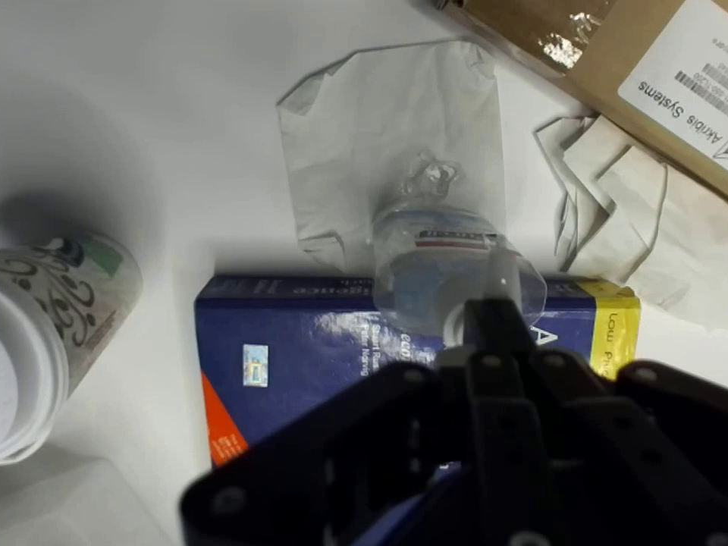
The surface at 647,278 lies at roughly 30.8 centimetres from the camera.
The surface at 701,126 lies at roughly 25.5 centimetres from the camera.
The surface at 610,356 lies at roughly 29.6 centimetres from the camera.
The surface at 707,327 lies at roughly 32.5 centimetres from the camera.
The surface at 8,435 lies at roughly 22.4 centimetres from the camera.
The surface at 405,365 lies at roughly 12.1 centimetres from the camera.
